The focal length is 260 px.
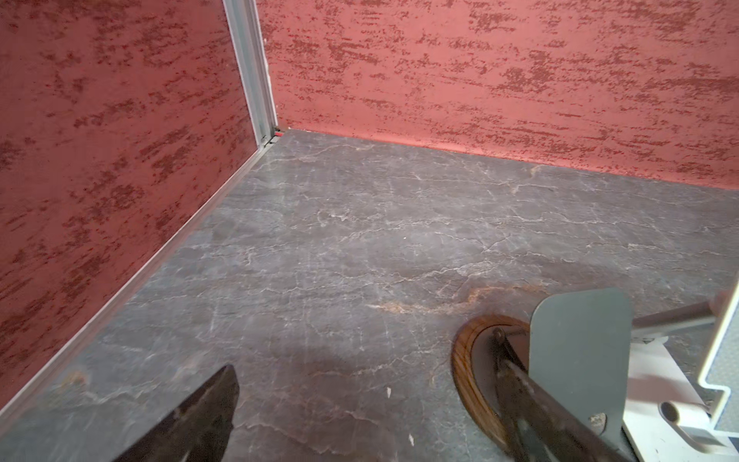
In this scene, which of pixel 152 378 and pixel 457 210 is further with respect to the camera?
pixel 457 210

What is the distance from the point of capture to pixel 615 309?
0.147 meters

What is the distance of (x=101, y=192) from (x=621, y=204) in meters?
0.623

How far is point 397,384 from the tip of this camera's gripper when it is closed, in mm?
115

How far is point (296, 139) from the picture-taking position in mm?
448

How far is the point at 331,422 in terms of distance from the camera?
17.4 centimetres

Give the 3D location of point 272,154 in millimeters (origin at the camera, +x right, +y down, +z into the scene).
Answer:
(-149, -111, 412)

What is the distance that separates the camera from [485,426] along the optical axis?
173mm

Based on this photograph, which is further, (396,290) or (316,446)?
(396,290)

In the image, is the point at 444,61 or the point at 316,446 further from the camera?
the point at 444,61

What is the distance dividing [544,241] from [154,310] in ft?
1.314

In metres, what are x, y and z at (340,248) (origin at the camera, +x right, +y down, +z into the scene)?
(-0.028, 0.020, 0.281)

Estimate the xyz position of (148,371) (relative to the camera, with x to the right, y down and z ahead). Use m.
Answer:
(-0.160, 0.098, 0.190)

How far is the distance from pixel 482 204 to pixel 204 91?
0.410 metres

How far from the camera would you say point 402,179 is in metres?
0.378

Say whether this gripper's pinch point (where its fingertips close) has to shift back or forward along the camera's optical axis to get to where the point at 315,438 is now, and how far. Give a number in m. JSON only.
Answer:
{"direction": "forward", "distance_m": 0.074}

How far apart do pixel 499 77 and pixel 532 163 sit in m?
0.137

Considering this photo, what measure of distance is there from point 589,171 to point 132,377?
0.601 meters

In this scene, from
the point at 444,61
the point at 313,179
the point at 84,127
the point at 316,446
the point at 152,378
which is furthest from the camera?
the point at 444,61

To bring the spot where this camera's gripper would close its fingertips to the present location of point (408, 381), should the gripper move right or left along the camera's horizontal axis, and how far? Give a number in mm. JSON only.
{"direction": "right", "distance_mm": 32}

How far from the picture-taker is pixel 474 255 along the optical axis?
0.284 metres

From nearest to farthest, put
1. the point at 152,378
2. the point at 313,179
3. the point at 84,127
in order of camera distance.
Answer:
the point at 152,378, the point at 84,127, the point at 313,179

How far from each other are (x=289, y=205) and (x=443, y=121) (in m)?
0.297

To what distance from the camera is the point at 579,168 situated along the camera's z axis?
45.2 cm

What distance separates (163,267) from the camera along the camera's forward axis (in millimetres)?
254

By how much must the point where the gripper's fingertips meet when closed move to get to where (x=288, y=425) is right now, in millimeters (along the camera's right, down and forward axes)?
(-51, 70, 78)

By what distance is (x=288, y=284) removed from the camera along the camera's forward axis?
0.247 m
